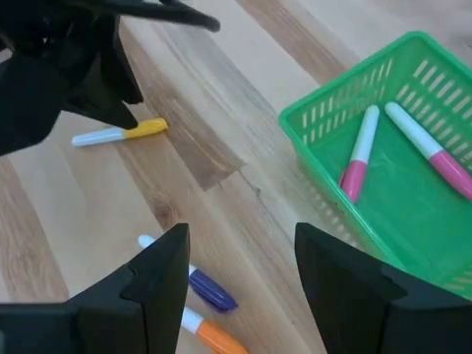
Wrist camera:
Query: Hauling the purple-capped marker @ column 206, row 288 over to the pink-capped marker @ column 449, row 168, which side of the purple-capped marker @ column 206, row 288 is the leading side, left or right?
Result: right
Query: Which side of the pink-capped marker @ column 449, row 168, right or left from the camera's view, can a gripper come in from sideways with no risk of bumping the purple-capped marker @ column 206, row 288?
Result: right
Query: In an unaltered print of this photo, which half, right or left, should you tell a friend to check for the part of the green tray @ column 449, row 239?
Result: right
